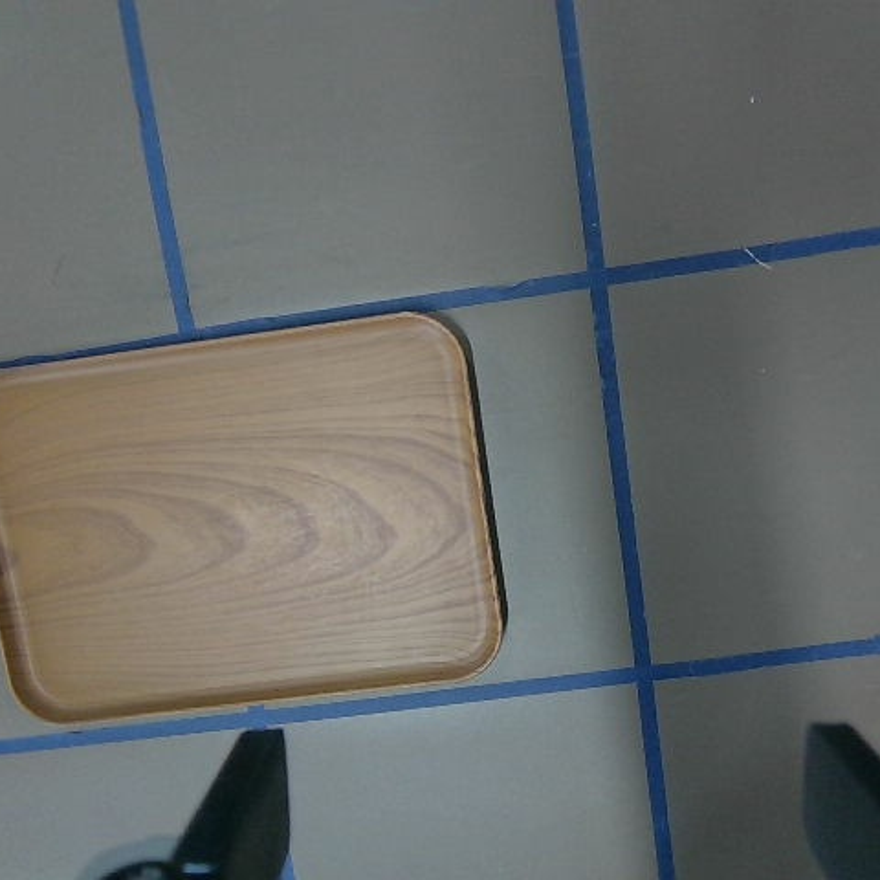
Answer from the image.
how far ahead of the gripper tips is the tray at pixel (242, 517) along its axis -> approx. 355 mm
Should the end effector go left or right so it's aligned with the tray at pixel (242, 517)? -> left
